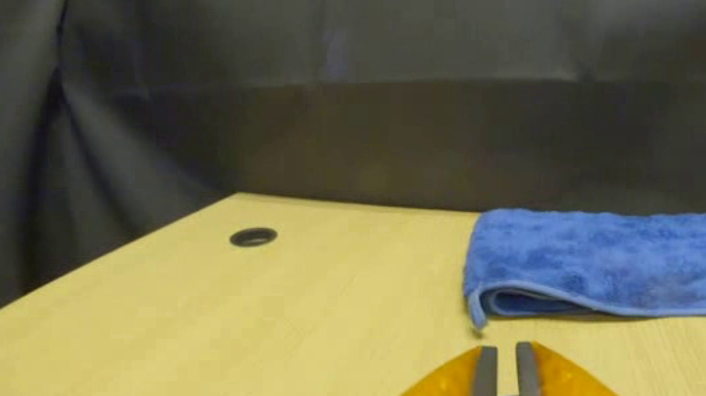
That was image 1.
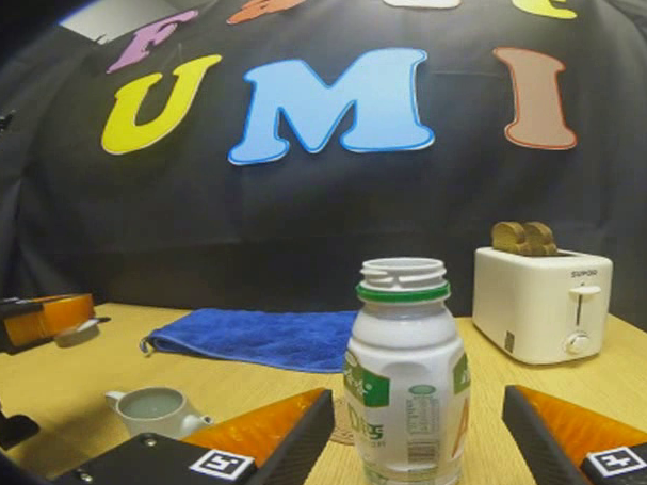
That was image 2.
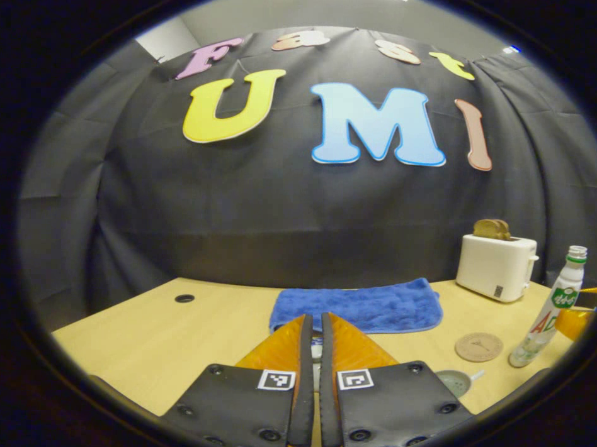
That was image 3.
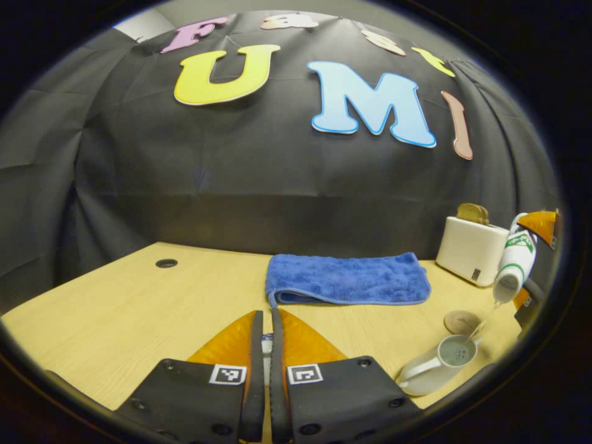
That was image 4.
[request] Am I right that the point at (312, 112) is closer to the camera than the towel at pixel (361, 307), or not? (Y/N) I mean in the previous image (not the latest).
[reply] N
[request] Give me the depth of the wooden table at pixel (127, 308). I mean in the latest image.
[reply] 22.1 cm
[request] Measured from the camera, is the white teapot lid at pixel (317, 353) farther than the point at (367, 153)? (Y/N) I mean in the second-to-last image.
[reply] N
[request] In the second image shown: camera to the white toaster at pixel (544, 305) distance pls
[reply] 26.6 cm
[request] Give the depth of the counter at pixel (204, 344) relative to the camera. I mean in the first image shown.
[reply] 33.0 cm
